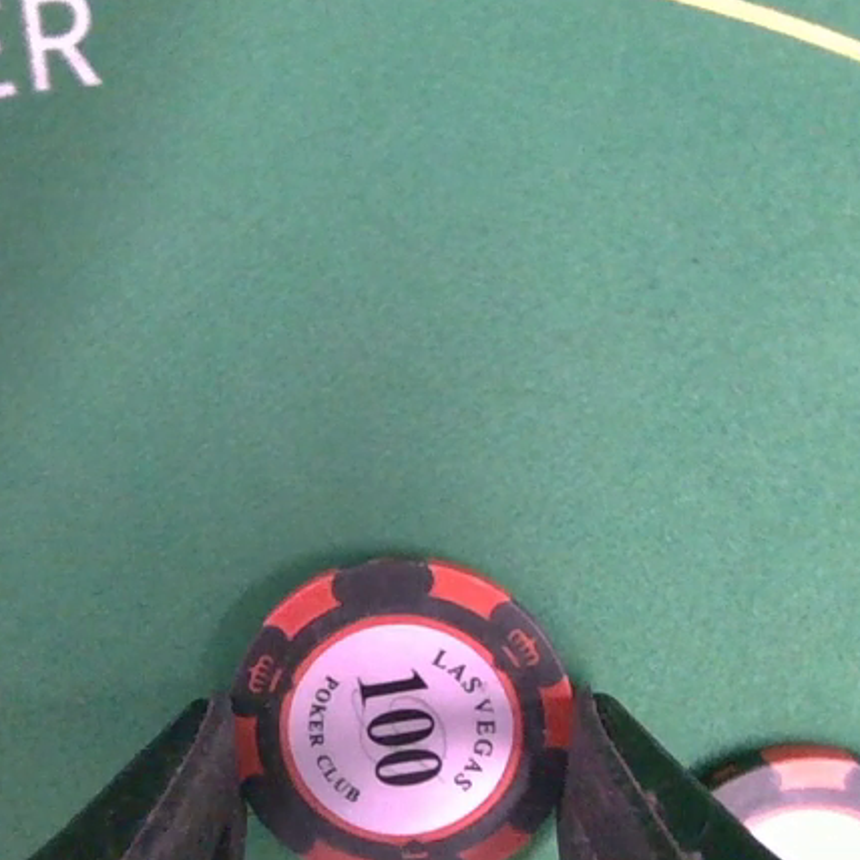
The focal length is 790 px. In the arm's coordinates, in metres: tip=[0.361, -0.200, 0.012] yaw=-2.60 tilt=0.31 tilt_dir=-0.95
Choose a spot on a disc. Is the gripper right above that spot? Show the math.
Disc: pixel (402, 696)
Going straight down, the gripper lands at: (396, 746)
Offset right in the picture ≈ 0.002 m
Offset up in the picture ≈ 0.008 m
Picture right, in the arm's axes = (cos(yaw), sin(yaw)) = (cos(-2.60), sin(-2.60)) = (-0.857, -0.516)
Picture up, in the arm's axes = (-sin(yaw), cos(yaw)) = (0.516, -0.857)
Move = offset right · picture right + offset up · picture up = 0.002 · (-0.857, -0.516) + 0.008 · (0.516, -0.857) = (0.002, -0.008) m
Target = tip + move = (0.361, -0.200) + (0.002, -0.008) = (0.363, -0.208) m
Length of the move = √(0.002² + (-0.008)²) = 0.008 m
Lined up (within 0.02 m)? 0.008 < 0.02, so yes
